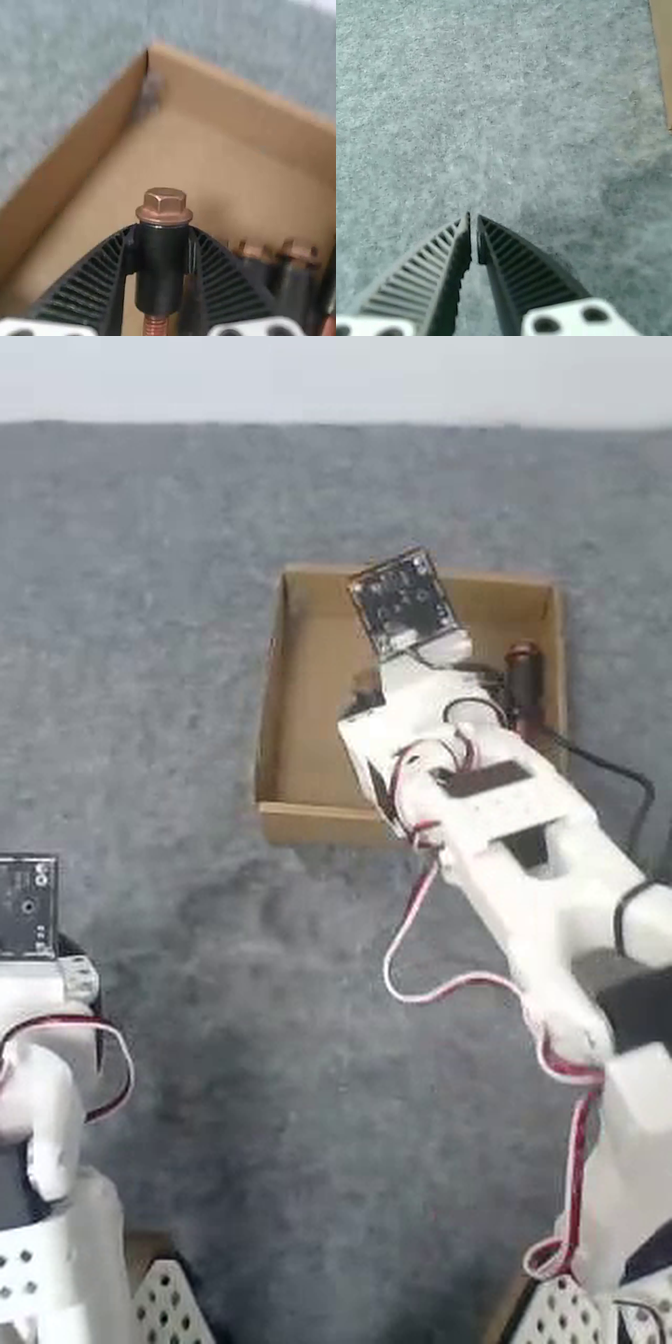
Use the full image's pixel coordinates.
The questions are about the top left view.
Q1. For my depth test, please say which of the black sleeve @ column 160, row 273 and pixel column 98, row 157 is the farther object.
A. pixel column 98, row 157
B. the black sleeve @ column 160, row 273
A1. A

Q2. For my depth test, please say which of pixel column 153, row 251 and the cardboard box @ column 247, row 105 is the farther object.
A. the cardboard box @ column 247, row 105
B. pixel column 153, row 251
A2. A

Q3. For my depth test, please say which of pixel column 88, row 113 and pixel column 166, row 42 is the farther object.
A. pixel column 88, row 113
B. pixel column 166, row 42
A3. B

